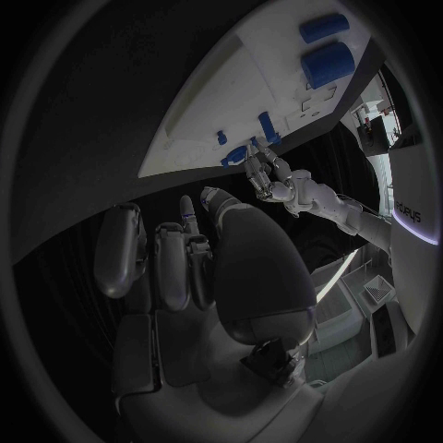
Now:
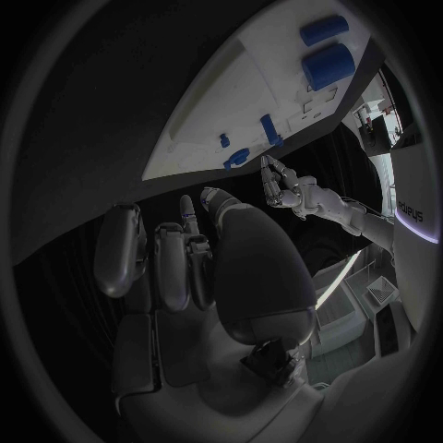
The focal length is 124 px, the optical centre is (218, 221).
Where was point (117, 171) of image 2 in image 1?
[113, 168]
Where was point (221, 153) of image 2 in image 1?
[218, 151]
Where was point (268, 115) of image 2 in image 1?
[266, 113]
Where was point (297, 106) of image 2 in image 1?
[296, 104]
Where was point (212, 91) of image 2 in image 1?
[209, 87]
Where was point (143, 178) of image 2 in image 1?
[139, 175]
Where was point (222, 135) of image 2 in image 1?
[220, 132]
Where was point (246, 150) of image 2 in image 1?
[244, 148]
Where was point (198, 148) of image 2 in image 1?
[195, 145]
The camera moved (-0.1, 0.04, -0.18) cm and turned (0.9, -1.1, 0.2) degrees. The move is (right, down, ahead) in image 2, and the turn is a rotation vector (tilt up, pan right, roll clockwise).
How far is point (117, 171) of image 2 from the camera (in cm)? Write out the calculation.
In image 1: (113, 168)
Lens distortion: too large to triangulate
Depth: about 13.6 cm
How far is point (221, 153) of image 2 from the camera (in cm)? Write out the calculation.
In image 1: (218, 151)
Lens distortion: too large to triangulate
Depth: about 27.0 cm
